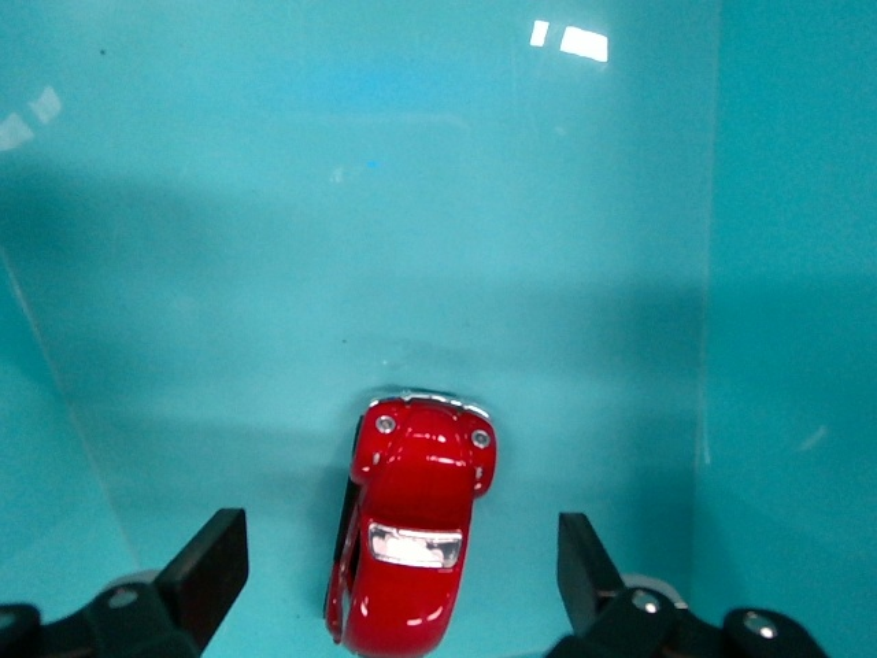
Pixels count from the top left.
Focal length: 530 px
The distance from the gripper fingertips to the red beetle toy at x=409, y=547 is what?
Approximately 0.7 centimetres.
